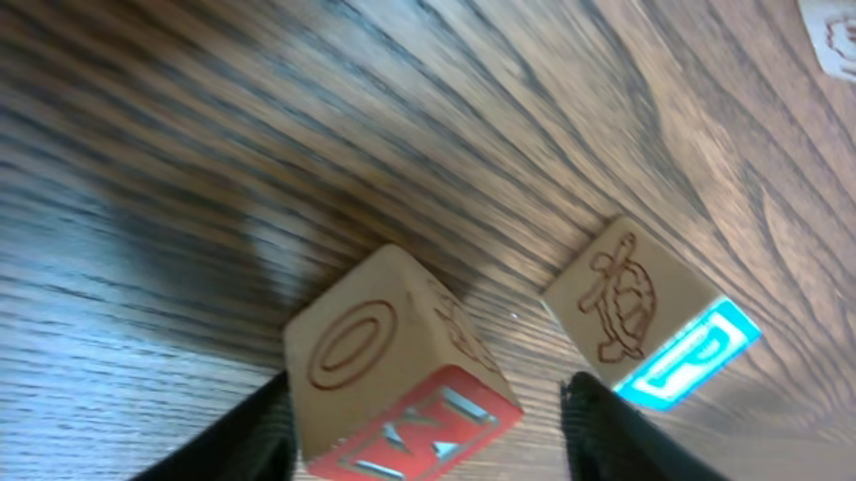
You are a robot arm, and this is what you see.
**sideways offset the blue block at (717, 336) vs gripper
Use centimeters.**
right by 6.1

